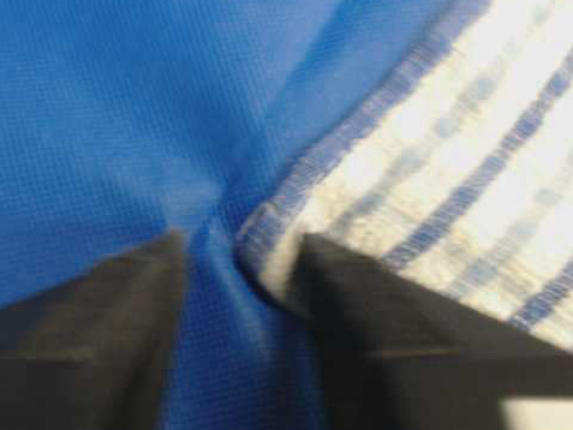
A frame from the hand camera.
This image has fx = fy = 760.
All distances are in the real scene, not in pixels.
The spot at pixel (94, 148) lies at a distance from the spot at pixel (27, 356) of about 6 cm.
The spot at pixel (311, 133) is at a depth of 15 cm.
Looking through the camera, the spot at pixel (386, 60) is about 16 cm away.
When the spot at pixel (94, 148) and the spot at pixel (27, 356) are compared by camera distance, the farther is the spot at pixel (94, 148).
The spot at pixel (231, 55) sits 15 cm from the camera.
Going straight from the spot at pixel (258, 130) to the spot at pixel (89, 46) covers 4 cm.
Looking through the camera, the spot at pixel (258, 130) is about 15 cm away.
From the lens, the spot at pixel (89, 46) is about 15 cm away.
